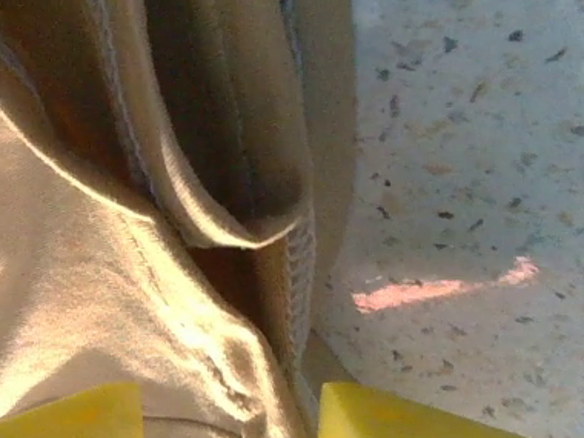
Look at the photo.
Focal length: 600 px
| the fabric at pixel (28, 185) offset from fingertips | 4 cm to the left, then 2 cm up, then 4 cm forward |
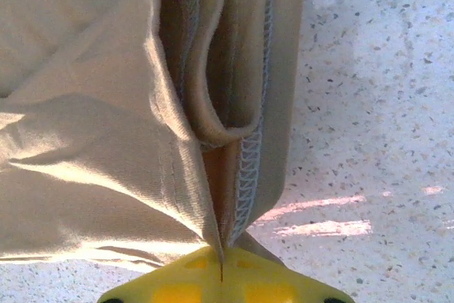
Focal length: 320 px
| the fabric at pixel (114, 86) offset from fingertips | 5 cm to the left, then 3 cm up, then 8 cm forward |
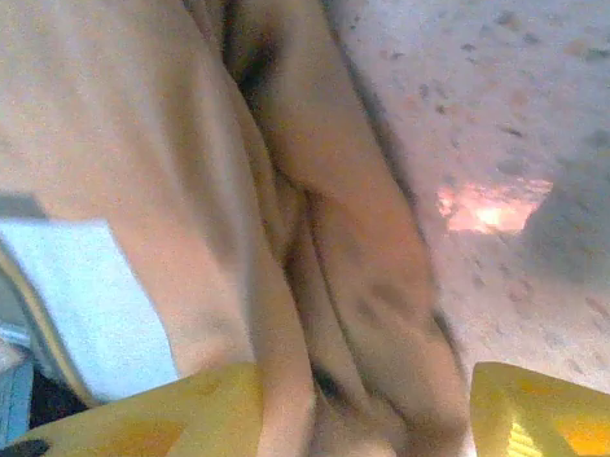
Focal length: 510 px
| the fabric at pixel (144, 75) offset from fingertips | 4 cm to the left, then 5 cm up, then 1 cm forward |
